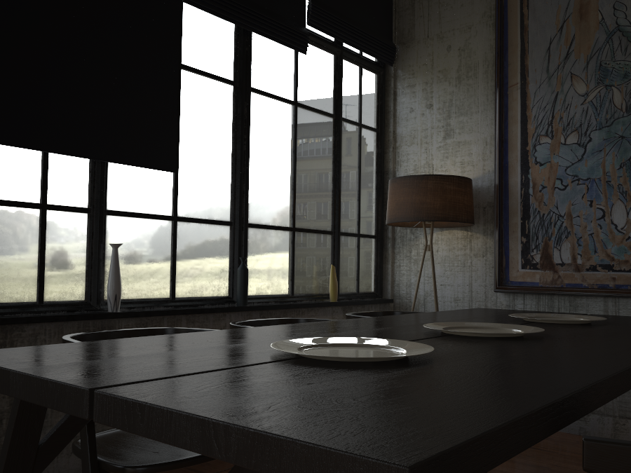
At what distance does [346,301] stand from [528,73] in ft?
8.09

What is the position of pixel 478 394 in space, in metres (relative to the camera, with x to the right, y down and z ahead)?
(0.36, 0.35, 1.37)

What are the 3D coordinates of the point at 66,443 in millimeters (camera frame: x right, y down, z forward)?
(-816, 679, 2044)

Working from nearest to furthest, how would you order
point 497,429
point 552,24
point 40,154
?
point 497,429 < point 40,154 < point 552,24

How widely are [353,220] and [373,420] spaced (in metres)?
4.64

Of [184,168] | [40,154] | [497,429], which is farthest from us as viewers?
[184,168]

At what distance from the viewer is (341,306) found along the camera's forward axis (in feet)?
17.7

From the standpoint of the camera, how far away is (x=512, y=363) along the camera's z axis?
1.84 meters

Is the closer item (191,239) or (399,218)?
(191,239)

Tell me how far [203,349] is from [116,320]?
6.00 feet

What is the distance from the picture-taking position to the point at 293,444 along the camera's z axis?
98 cm

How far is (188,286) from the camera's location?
167 inches

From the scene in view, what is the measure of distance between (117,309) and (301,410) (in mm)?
2736

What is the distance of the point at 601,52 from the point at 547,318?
2.42 m

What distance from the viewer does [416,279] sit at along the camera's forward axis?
5.88m

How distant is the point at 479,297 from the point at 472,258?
1.14 ft

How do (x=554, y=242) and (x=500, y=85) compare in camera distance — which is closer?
(x=554, y=242)

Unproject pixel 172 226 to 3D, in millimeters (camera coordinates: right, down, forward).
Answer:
(-949, -65, 4150)

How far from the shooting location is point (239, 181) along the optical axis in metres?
4.59

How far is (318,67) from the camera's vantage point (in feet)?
17.6

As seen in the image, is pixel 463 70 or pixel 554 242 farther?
pixel 463 70

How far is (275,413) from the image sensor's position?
116 centimetres

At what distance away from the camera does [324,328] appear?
113 inches
